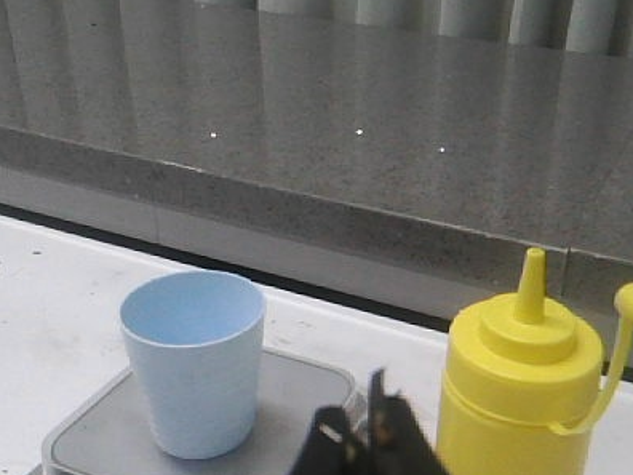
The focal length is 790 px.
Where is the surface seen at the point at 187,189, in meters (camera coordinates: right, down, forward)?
(-0.109, -0.040, 0.672)

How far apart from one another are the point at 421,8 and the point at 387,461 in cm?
115.4

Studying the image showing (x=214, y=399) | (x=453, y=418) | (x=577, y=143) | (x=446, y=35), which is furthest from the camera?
(x=446, y=35)

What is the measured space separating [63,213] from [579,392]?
58.3 cm

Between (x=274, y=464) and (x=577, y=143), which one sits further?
(x=577, y=143)

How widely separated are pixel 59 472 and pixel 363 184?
32.1 centimetres

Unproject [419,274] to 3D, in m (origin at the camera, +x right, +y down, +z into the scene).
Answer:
(0.079, 0.028, 0.602)

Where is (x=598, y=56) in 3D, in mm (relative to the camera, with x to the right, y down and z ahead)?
(381, -244, 1055)

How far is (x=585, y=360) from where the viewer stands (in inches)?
11.83

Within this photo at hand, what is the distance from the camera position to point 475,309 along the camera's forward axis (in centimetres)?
33.3

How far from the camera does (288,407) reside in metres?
0.47

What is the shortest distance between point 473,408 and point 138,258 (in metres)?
0.47

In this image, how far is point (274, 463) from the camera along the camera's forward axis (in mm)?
426

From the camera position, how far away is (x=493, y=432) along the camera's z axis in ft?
0.99

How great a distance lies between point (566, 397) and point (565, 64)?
2.645 ft

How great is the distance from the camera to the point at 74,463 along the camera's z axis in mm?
430

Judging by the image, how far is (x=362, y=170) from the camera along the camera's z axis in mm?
662

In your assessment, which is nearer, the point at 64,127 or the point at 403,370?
the point at 403,370

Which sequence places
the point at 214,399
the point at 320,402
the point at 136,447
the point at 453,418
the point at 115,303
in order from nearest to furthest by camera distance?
the point at 453,418 → the point at 214,399 → the point at 136,447 → the point at 320,402 → the point at 115,303

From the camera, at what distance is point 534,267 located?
0.984 ft

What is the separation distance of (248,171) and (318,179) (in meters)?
0.06

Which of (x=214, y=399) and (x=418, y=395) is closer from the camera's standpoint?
(x=214, y=399)

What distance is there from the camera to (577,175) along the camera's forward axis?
66.0cm
